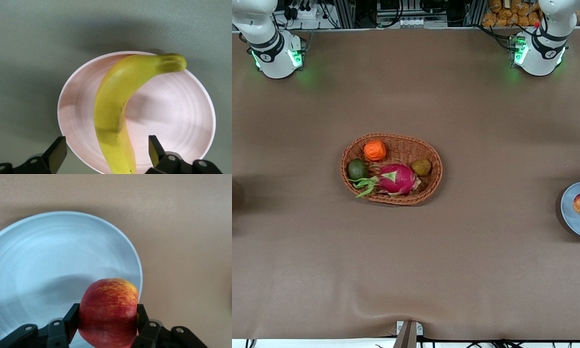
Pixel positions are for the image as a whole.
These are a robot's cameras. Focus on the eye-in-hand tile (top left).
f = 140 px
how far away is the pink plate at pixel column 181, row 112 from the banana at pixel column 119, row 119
80 millimetres

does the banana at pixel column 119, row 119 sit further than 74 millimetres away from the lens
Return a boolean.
true

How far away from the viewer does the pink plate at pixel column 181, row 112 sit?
176 millimetres

